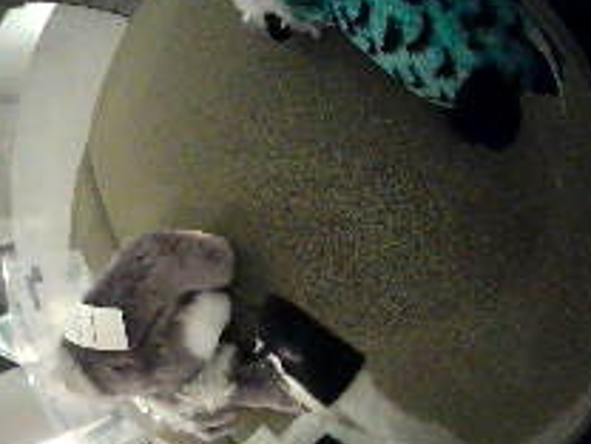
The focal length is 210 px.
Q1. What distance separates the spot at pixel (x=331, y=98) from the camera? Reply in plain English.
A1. The camera is separated from the spot at pixel (x=331, y=98) by 115 millimetres.

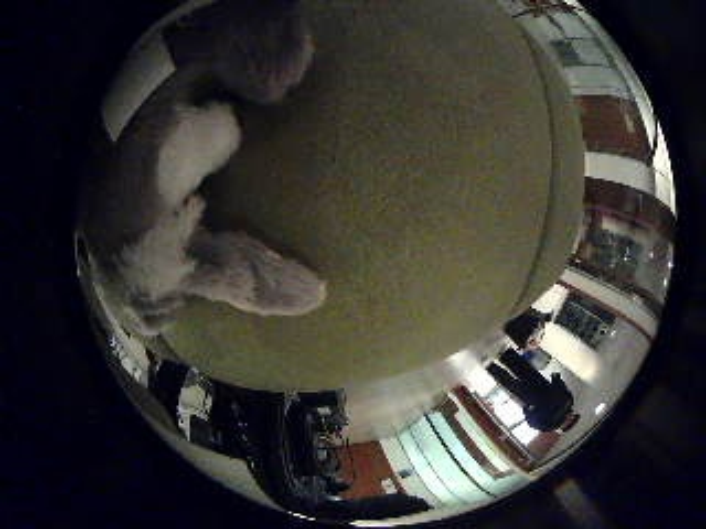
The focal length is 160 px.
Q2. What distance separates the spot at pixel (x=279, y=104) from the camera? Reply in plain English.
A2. The camera is separated from the spot at pixel (x=279, y=104) by 63 millimetres.

